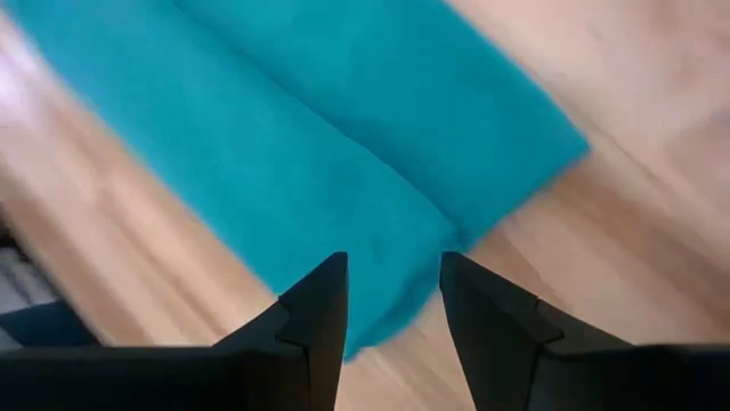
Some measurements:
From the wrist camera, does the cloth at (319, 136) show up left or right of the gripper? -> left
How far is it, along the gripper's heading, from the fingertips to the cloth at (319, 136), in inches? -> 4.3
